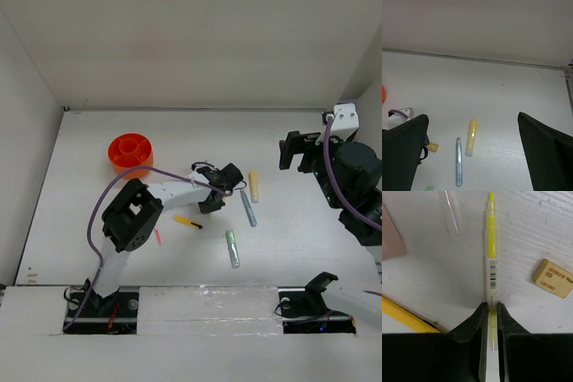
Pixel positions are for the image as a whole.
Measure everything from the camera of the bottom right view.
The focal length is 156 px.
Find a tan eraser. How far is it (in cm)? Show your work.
Position in the image: (555, 278)
Edge pixels: (536, 268), (572, 289)
Size in pixels = sqrt((572 - 536)**2 + (289 - 268)**2) = 42 px
Physical size ~ 3.5 cm
Depth = focal length * physical size / size in pixels = 156 * 3.5 / 42 = 13.0 cm
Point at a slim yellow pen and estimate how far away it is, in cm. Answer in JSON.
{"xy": [491, 258], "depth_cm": 12.5}
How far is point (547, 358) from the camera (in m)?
0.03
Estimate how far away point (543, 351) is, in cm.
3.2
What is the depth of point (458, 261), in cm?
13.1
